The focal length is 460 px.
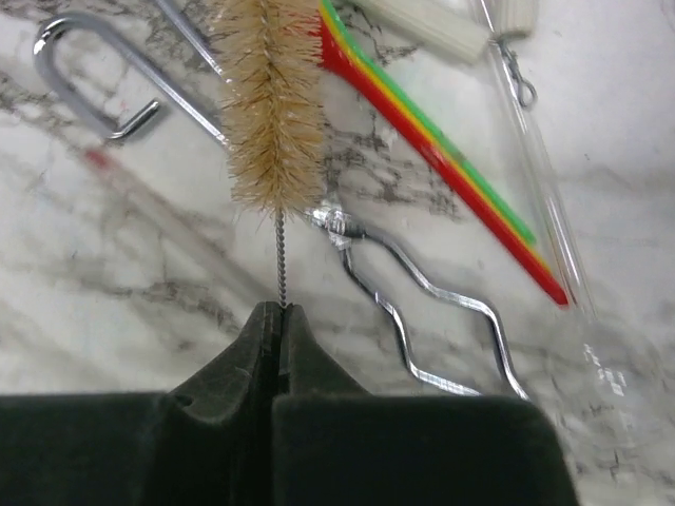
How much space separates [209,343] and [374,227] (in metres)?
0.078

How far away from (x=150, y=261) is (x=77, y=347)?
0.051 metres

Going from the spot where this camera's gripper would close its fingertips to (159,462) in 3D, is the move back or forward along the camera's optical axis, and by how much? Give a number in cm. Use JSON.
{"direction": "back", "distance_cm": 11.4}

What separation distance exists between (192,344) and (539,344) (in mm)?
128

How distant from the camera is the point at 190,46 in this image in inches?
5.89

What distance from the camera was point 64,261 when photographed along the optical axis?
0.170 m

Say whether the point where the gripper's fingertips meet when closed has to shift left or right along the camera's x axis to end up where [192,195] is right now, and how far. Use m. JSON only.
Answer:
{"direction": "left", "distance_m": 0.035}

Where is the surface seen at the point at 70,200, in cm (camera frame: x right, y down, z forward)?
(-10.1, -2.0, 16.4)

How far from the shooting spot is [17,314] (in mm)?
177

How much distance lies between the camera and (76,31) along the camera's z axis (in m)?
0.150

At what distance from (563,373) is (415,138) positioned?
0.099 metres

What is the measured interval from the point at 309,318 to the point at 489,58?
10.5cm

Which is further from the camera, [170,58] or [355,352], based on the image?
[355,352]

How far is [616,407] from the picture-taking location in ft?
0.560

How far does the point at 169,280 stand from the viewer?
17.0 centimetres

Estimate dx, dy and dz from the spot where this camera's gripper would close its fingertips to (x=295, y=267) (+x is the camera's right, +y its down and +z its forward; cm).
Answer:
(0.2, -1.5, 1.7)

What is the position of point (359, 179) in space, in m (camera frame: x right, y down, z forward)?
(0.007, -0.025, 0.157)

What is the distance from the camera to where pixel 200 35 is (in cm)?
14.8

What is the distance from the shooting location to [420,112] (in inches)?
5.87

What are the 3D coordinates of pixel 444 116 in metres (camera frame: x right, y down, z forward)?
(0.034, -0.044, 0.151)

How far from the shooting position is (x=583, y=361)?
0.549 feet

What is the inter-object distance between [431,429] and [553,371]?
0.156 meters

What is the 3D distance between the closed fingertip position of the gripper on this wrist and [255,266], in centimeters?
2.7

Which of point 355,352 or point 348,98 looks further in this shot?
point 355,352
